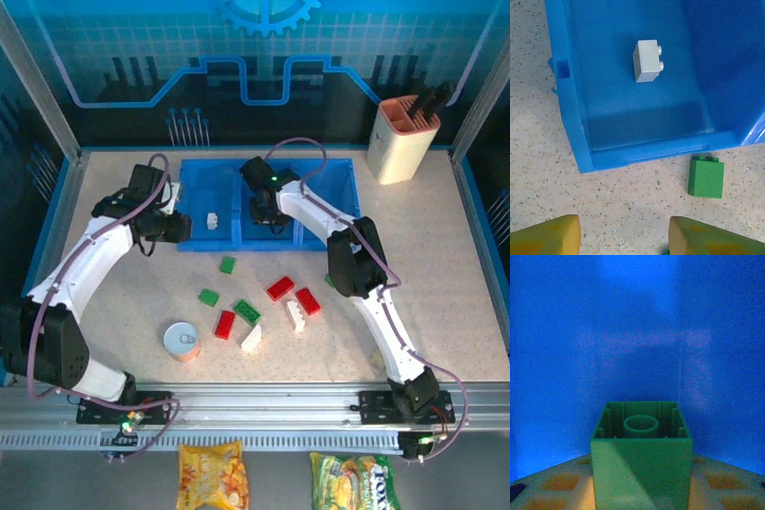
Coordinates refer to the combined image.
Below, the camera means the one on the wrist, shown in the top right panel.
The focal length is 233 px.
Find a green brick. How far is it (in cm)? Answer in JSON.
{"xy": [706, 177], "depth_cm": 24.2}
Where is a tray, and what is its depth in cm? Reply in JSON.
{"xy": [639, 113], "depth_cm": 25.1}
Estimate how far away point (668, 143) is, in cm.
20.0
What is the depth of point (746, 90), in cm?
18.2
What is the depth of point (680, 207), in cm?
25.3
